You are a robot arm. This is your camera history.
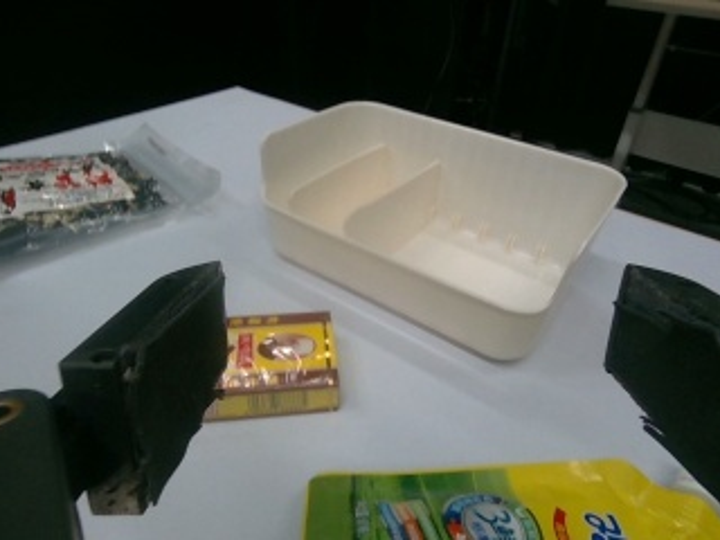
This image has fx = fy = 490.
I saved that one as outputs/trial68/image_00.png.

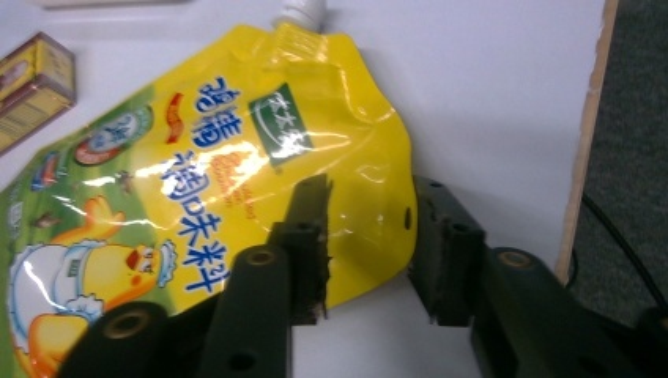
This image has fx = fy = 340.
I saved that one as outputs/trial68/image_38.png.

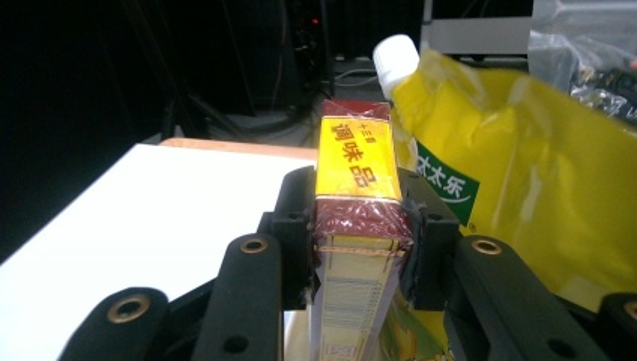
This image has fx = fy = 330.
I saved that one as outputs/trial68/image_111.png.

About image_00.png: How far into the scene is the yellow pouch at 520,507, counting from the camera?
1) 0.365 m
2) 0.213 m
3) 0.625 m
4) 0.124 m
2)
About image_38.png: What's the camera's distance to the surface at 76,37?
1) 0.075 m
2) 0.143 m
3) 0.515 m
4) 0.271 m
4)
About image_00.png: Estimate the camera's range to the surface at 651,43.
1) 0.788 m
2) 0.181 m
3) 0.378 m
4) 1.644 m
4)
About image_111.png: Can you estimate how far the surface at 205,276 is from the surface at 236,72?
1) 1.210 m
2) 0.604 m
1)
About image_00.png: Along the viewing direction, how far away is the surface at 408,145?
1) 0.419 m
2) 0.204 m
1)
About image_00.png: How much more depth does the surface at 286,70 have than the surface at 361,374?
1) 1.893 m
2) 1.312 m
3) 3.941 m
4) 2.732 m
2)
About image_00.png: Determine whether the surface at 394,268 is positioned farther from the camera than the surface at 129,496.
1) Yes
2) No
1)
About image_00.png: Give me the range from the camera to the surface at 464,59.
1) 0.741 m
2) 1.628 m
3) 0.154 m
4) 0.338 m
2)
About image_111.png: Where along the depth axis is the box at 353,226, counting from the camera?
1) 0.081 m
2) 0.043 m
1)
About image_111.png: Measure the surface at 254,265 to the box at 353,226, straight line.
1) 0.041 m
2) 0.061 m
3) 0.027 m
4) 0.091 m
3)
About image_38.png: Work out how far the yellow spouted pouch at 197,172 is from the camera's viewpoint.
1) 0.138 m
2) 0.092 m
1)
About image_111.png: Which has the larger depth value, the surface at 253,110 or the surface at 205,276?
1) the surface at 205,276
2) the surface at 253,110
2)
